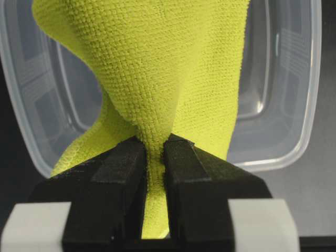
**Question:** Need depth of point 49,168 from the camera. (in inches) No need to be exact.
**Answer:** 10 inches

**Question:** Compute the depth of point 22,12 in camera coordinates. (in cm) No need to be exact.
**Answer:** 24 centimetres

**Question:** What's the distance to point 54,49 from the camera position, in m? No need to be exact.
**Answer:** 0.26 metres

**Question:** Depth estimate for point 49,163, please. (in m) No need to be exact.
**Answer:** 0.26 metres

